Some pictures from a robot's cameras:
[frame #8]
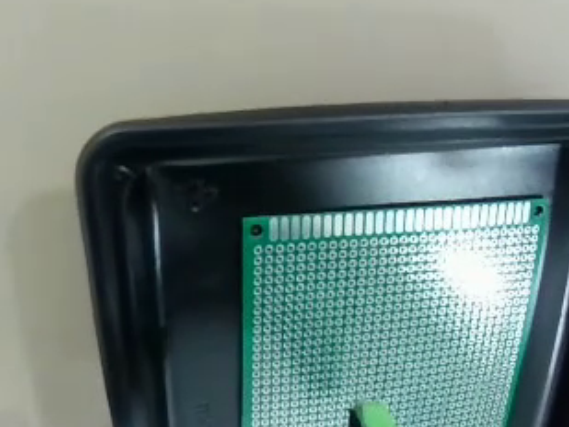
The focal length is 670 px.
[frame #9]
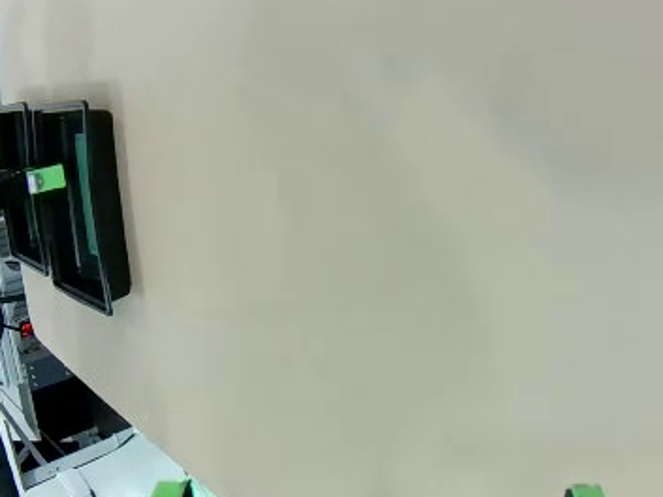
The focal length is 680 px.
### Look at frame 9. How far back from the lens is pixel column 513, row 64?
27.0 cm.

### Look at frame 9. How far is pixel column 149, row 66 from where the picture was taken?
49.0 cm.

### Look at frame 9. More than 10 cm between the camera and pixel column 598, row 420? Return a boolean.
True

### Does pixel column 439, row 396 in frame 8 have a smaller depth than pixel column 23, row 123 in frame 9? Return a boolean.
True

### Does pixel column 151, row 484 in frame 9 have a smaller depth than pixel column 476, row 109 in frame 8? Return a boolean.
False

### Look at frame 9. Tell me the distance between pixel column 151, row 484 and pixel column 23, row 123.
50.3 cm.

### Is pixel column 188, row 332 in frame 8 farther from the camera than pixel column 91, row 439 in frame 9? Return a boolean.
False

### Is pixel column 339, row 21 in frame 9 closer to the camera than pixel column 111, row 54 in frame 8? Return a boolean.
False

